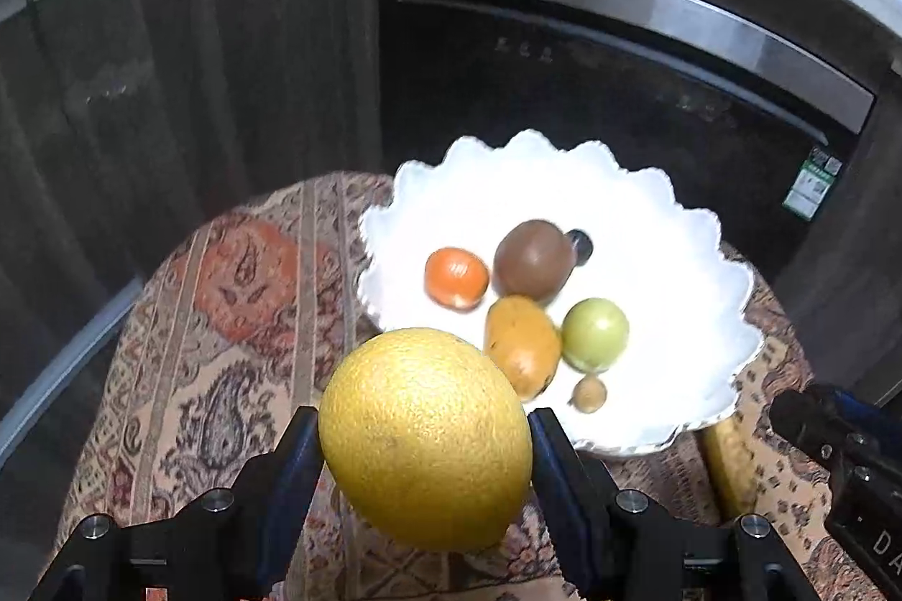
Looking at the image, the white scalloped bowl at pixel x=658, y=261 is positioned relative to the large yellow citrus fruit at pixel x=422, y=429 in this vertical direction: up.
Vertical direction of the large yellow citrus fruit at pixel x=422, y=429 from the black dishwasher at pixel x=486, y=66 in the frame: down
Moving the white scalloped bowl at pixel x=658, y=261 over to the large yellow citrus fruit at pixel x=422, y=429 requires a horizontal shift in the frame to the left.
